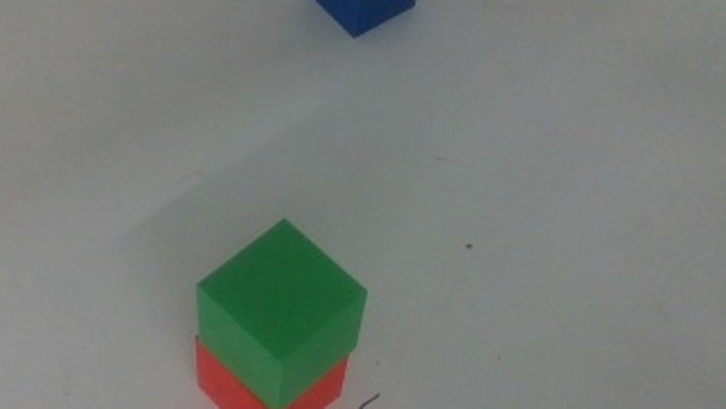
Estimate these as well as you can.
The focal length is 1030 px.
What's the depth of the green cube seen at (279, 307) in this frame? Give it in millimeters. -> 412
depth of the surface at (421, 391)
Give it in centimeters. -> 50.5
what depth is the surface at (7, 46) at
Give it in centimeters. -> 62.4
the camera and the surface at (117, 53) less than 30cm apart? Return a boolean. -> false
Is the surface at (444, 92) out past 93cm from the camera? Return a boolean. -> false
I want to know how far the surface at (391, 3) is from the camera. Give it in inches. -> 25.2
